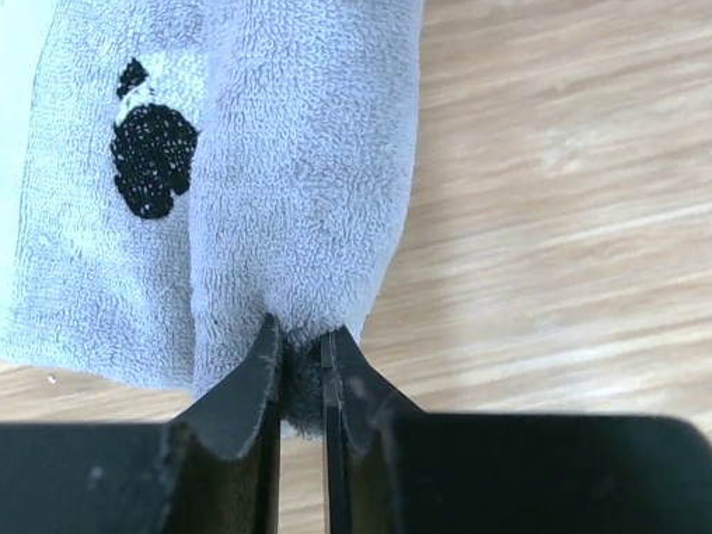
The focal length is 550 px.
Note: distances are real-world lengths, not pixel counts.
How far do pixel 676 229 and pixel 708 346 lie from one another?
0.036m

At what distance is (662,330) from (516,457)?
15.8 cm

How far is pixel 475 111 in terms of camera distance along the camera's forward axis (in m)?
0.167

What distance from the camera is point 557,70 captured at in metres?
0.167

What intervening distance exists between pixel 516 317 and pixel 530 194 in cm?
3.7

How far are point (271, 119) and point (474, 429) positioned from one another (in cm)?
11.5

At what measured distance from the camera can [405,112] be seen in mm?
141

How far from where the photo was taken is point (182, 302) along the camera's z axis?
0.495ft

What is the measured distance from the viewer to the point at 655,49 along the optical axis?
166 millimetres

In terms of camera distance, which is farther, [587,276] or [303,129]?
[587,276]

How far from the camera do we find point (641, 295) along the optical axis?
0.553ft

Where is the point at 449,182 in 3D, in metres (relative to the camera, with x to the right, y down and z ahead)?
(0.028, -0.025, 0.168)

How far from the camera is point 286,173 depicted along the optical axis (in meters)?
0.136

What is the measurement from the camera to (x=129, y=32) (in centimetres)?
15.3

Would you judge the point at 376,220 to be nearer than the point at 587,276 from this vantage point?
Yes

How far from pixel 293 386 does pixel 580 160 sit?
4.22 inches

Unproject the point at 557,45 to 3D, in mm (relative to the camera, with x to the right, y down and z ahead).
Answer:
(59, -66, 166)

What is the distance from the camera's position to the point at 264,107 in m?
0.137

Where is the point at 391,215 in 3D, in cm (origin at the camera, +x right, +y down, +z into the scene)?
(0.9, -1.3, 14.0)

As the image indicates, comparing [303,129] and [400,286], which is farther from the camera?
[400,286]

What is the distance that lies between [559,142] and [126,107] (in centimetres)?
12.7
